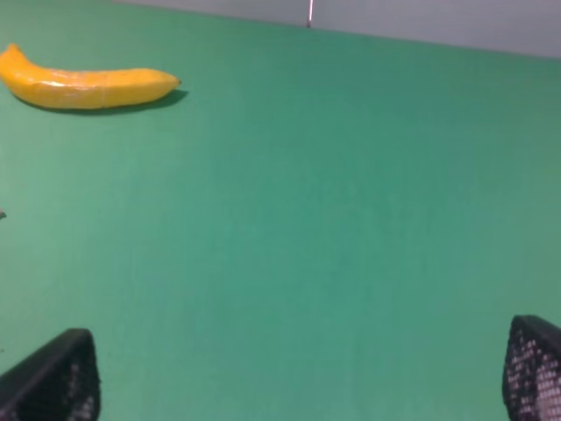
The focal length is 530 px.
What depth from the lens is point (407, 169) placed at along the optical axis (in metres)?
0.502

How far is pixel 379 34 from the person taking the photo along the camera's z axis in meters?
0.656

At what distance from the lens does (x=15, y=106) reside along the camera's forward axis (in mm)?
539

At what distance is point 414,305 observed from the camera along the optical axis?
40.6cm

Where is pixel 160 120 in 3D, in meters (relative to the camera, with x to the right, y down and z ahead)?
(-0.119, -0.094, 0.536)

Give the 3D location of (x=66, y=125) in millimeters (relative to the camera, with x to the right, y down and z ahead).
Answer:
(-209, -86, 524)

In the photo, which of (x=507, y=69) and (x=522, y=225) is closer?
(x=522, y=225)

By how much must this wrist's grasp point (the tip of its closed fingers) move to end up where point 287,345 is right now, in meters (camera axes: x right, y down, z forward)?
(0.001, 0.064, 0.261)

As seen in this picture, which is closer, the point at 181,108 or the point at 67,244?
the point at 67,244

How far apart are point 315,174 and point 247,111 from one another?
111 millimetres

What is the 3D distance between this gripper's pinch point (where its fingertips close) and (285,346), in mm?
268

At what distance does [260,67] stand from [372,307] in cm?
32.1

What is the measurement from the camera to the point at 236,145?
0.516m

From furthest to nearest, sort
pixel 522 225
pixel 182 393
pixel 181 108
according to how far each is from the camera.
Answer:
pixel 181 108 → pixel 522 225 → pixel 182 393

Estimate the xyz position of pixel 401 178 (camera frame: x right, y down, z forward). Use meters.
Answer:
(0.114, -0.033, 0.494)

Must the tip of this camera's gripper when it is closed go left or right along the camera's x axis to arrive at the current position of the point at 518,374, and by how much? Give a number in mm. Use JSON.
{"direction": "right", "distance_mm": 48}

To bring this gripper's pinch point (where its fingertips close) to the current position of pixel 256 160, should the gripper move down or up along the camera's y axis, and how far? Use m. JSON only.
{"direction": "up", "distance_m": 0.082}

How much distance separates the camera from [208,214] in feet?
1.501

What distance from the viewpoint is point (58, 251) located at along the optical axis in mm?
427

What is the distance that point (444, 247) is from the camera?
0.443 meters

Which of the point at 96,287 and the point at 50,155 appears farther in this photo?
the point at 50,155

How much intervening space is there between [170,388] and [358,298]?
152mm

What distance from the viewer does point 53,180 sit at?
47.7 centimetres

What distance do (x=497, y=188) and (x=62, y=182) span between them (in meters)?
0.394

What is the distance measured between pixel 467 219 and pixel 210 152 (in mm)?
243

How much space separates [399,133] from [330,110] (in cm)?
7.6

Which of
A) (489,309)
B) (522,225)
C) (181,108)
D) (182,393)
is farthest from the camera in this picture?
(181,108)
